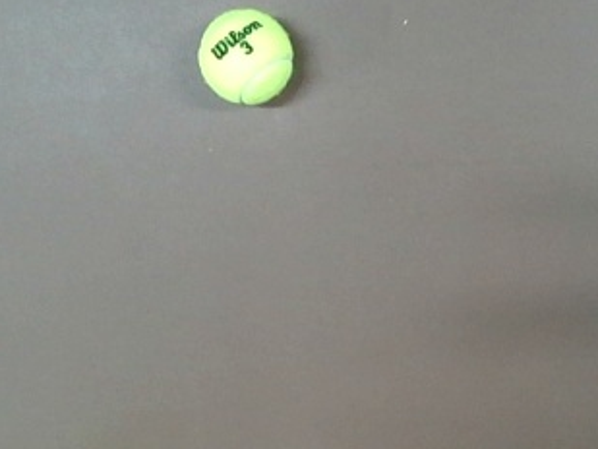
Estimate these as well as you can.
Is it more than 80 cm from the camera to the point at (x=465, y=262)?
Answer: nope
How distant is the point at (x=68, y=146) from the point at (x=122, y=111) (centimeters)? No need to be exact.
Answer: 5 cm
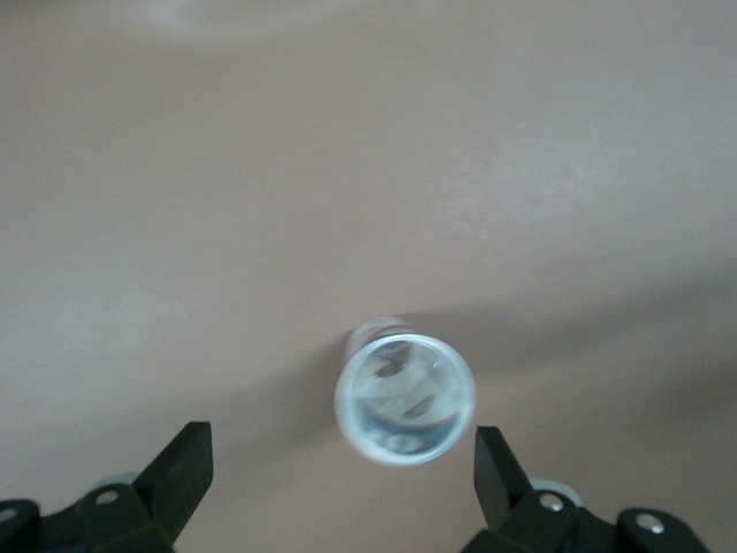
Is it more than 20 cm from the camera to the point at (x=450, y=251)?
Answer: yep
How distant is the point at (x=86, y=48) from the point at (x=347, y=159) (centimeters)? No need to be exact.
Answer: 29 cm
